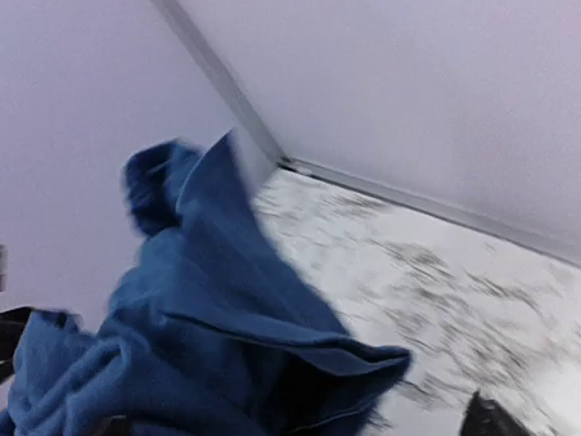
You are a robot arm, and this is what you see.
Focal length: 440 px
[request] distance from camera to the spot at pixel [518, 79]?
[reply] 36.3 cm, roughly.
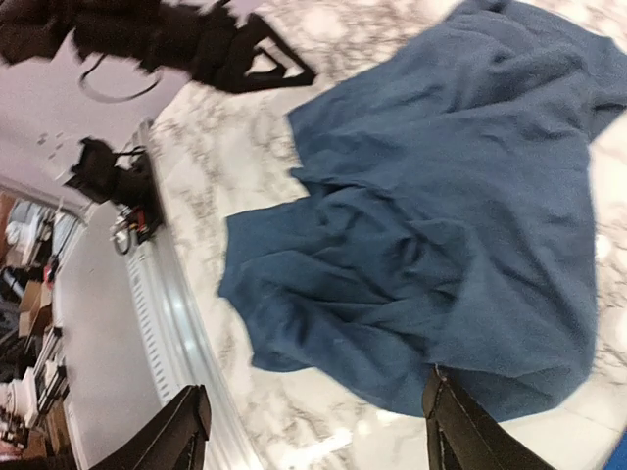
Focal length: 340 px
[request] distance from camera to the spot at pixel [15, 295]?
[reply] 232.7 cm, roughly.
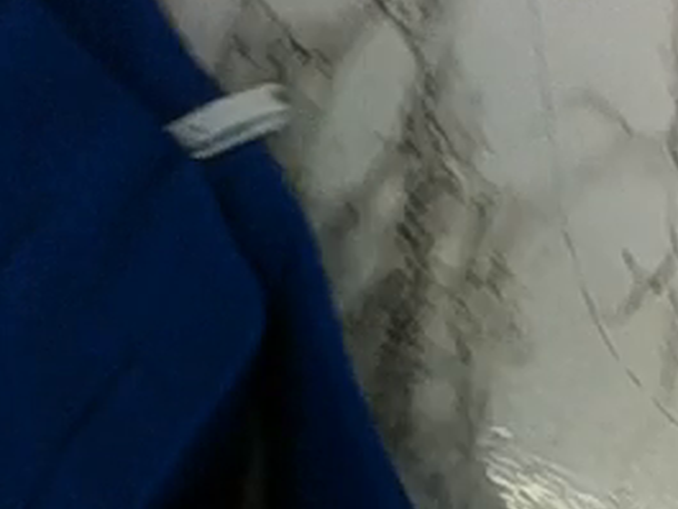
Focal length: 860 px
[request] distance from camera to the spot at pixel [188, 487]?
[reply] 19.8 cm, roughly.
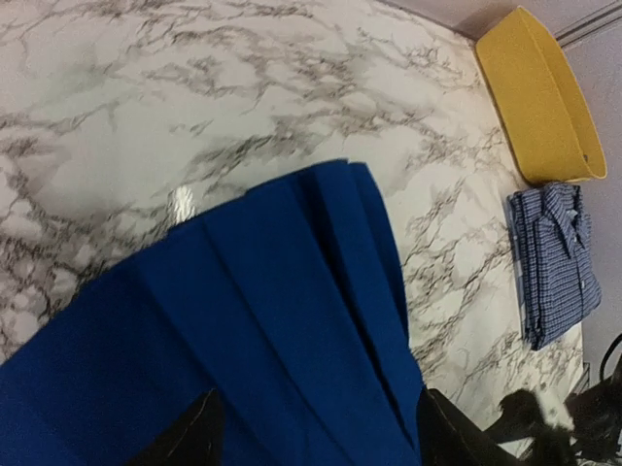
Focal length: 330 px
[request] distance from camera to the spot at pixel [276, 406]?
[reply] 20.8 cm, roughly.
